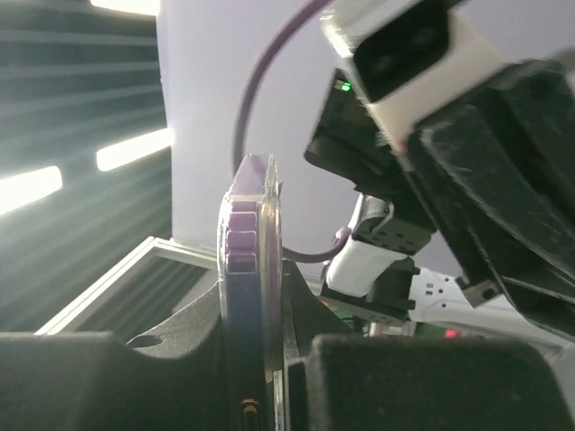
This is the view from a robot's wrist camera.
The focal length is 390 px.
Give me the range from the camera to the spot at pixel (285, 314). (in meters) Round it.
Depth: 0.09 meters.
Is the spot at pixel (143, 138) farther from the camera than the spot at pixel (181, 80), or is it the other way around?
The spot at pixel (143, 138), by depth.
What's nearer the camera in this picture, the spot at pixel (375, 227) or the spot at pixel (113, 45)?
Closer: the spot at pixel (375, 227)
In this picture, how far from the camera is the spot at pixel (144, 105)? (in meters) Round it.
Looks like 2.76 meters.
Depth of the spot at pixel (571, 227) from the viewer? (in meters) Round it.
Its depth is about 0.14 meters.
Compute the norm of the vector from the spot at pixel (144, 105) to the spot at pixel (571, 227). (in meters) Round it.
Estimated: 2.96 meters.
how far between the spot at pixel (181, 80) and the spot at pixel (285, 314)
(in meters) Round it.
I get 0.79 meters.
